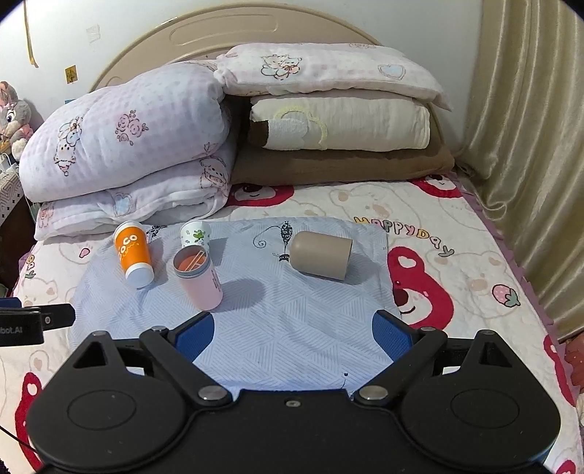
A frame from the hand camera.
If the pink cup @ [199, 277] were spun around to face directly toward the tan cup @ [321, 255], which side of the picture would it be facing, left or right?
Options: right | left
right
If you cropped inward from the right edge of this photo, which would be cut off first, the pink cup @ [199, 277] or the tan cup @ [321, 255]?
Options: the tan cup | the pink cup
the tan cup
